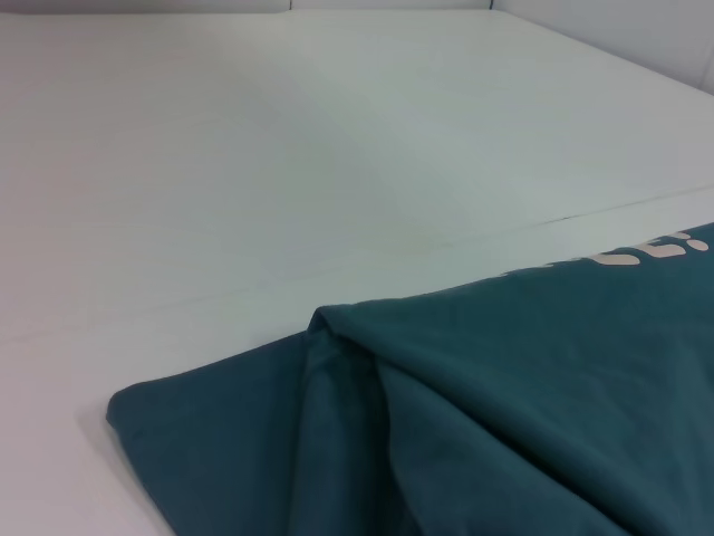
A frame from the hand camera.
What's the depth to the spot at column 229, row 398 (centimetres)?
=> 30.1 centimetres
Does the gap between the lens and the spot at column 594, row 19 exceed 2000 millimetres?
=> No
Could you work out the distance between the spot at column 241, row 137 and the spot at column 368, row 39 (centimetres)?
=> 39.1 centimetres
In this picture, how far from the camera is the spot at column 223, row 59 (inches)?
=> 28.7 inches
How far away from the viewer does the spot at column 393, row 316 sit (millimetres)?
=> 318 millimetres
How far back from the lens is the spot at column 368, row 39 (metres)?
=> 0.884 metres
